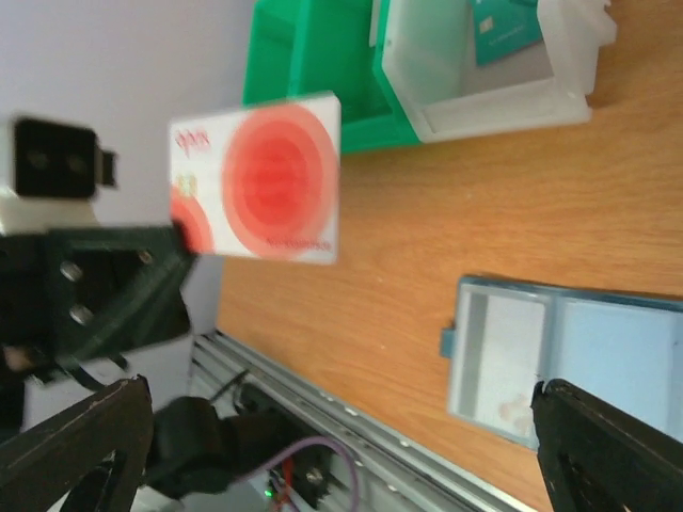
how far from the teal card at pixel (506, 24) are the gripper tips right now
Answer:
0.301 m
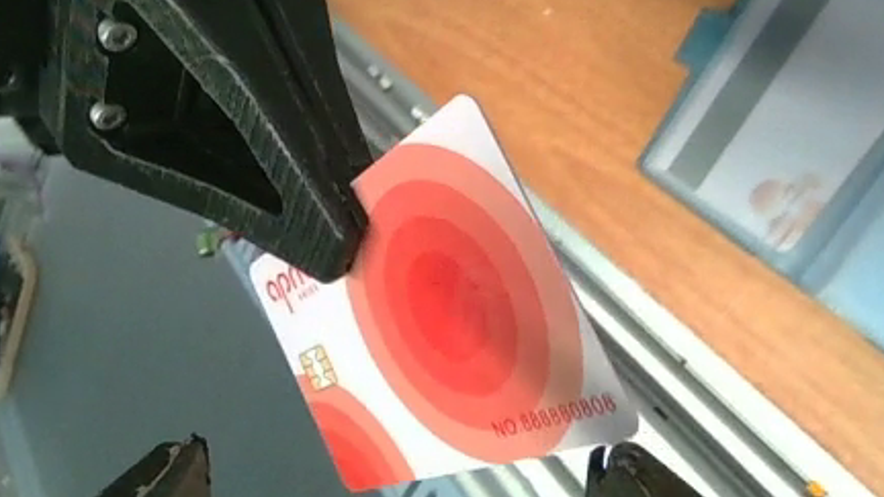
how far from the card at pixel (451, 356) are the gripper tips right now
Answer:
0.043 m
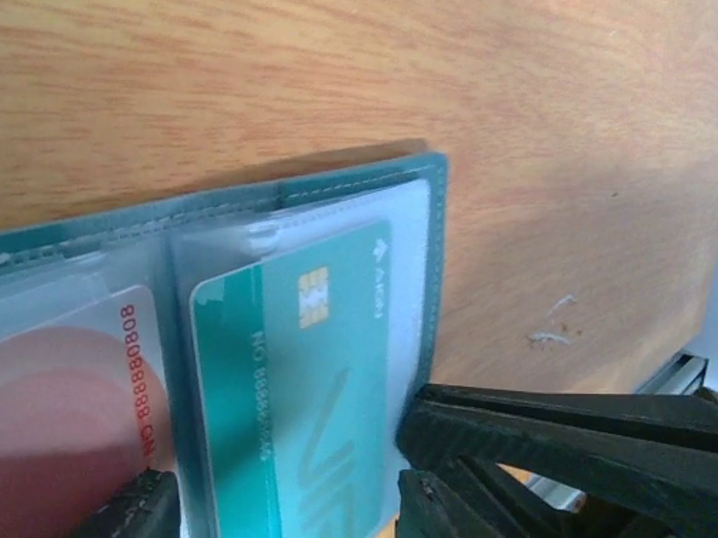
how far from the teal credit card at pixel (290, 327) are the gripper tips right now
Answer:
0.032 m
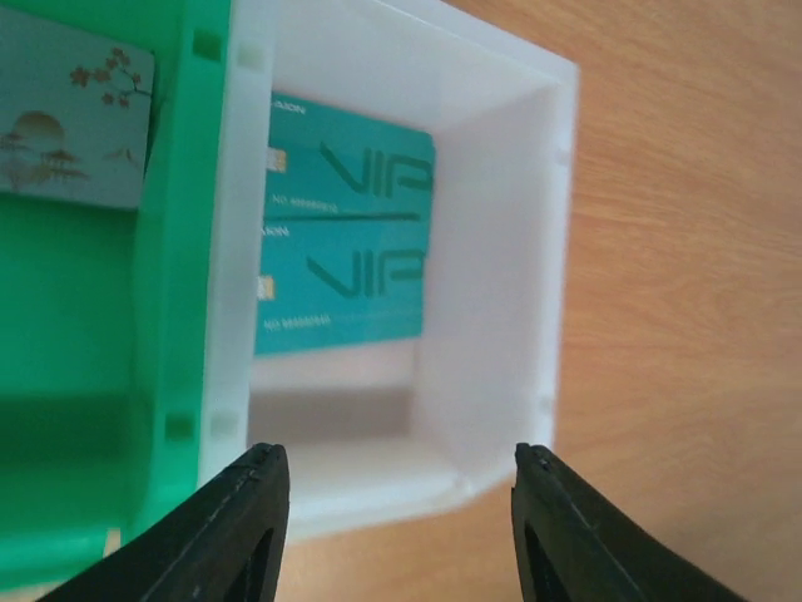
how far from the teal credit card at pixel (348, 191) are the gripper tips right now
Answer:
0.139 m
